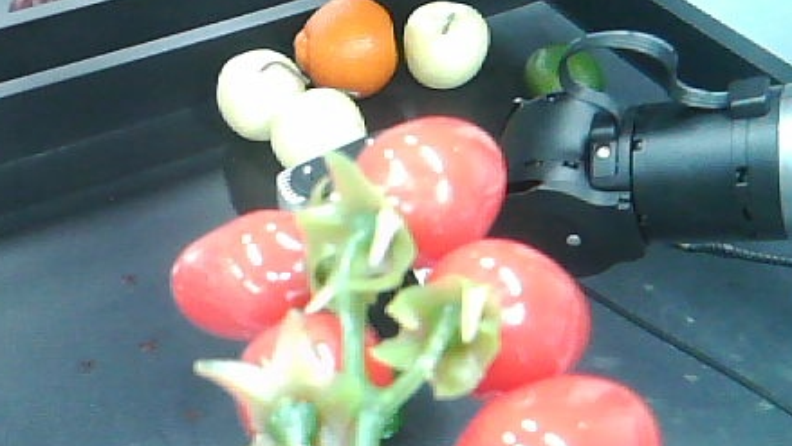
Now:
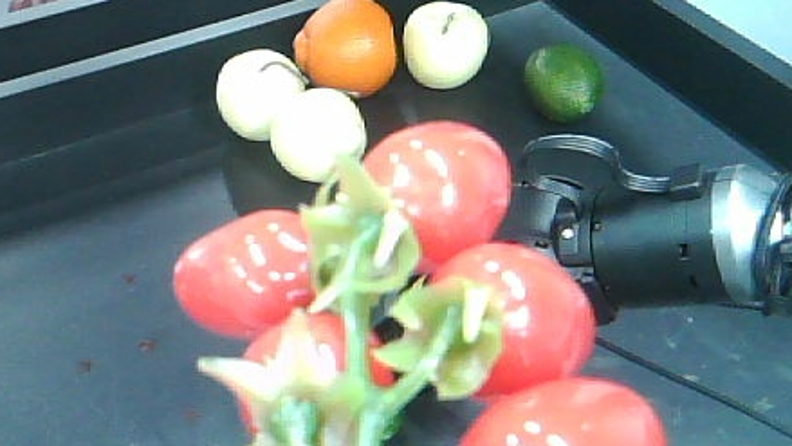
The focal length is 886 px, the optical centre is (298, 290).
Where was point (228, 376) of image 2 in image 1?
[226, 378]
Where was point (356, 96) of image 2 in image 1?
[356, 96]
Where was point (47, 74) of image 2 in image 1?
[48, 74]
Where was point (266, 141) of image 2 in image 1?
[266, 141]
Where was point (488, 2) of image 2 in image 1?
[488, 2]
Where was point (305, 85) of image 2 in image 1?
[306, 85]
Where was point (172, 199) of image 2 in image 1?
[172, 199]
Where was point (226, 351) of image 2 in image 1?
[224, 351]
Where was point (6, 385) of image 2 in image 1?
[6, 385]
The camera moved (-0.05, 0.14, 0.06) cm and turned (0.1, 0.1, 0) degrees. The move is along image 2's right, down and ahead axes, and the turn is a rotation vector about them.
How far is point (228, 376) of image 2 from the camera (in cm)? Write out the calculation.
Same point in image 1: (226, 378)
Lens distortion: small
With the camera's turn undone = (226, 378) rotated by (-0.1, -0.1, 0) degrees = (224, 380)
Shift in x = 224 - 228 = -4 px, too small to triangulate
Depth: about 10.8 cm
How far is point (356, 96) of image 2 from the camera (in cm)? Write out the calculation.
Same point in image 1: (356, 96)
Lens distortion: small
With the camera's turn undone = (356, 96) rotated by (-0.1, -0.1, 0) degrees = (354, 98)
Shift in x = 354 - 356 = -2 px, too small to triangulate
Depth: about 85.8 cm
